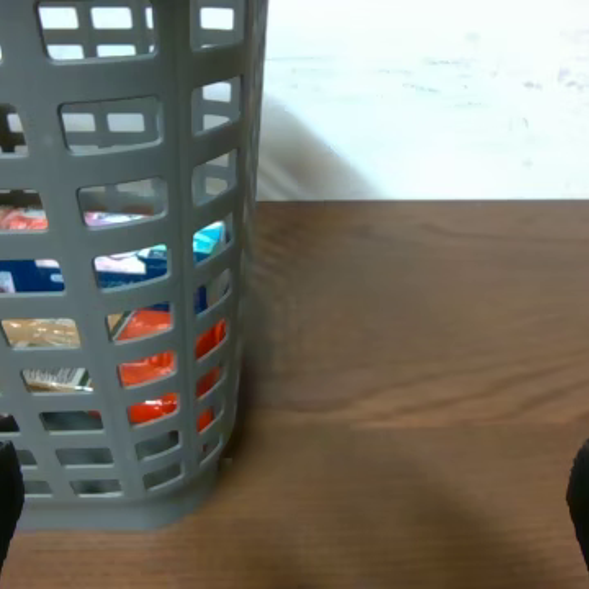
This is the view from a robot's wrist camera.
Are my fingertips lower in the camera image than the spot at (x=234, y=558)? no
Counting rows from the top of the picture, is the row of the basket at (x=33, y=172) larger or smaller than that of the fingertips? smaller
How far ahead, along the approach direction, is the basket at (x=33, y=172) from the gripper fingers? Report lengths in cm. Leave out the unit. 6.5
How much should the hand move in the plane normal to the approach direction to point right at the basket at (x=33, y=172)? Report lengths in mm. 67 to the left; 43 up
